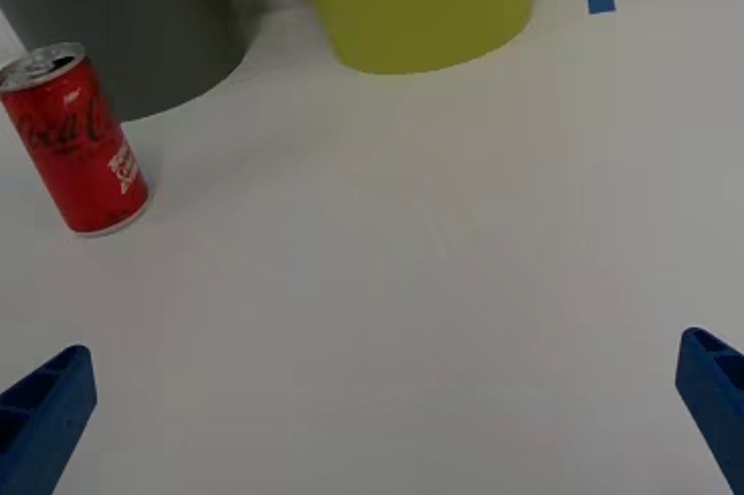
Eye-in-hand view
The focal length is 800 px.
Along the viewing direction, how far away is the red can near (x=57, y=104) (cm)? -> Its depth is about 42.6 cm.
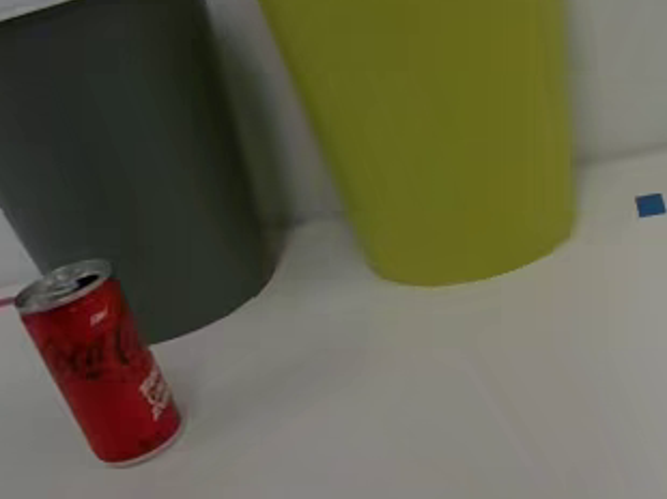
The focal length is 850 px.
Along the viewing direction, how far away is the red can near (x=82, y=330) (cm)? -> Its depth is about 42.6 cm.
